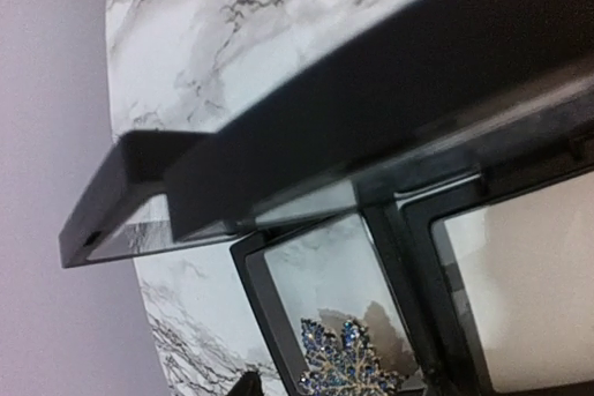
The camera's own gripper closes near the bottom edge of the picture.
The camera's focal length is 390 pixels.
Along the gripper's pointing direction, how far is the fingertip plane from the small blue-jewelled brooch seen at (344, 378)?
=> 1.5 centimeters ahead.
